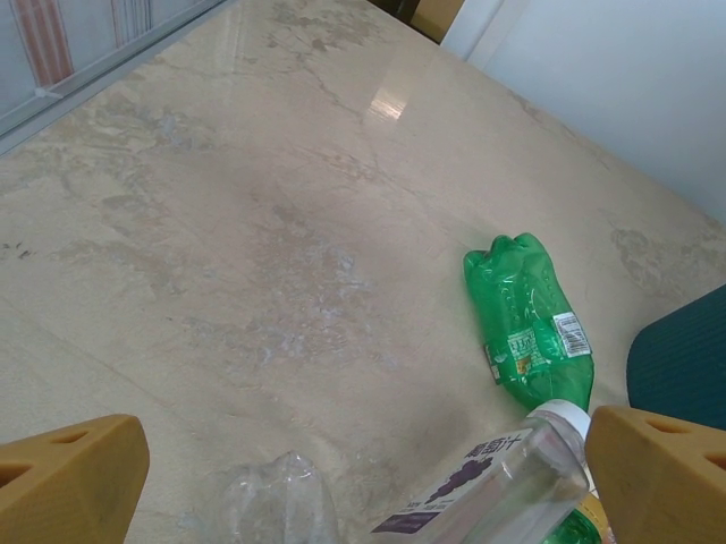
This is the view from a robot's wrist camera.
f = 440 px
Roughly how far is the teal bin wall located at (686, 363) from the spot at pixel (526, 350) in the actual scene? 126 mm
How far does the spot at pixel (526, 350) lie from the point of view of this shot? 303 mm
depth from camera for the teal bin wall located at (686, 363) 319 mm
Which sits in front relative to the camera, the spot at pixel (168, 380) or the spot at pixel (171, 166)? the spot at pixel (168, 380)
Can you tell how far the spot at pixel (667, 104) is from the camera? 501 mm
Estimate the distance between the camera and the spot at pixel (660, 426). 78 mm
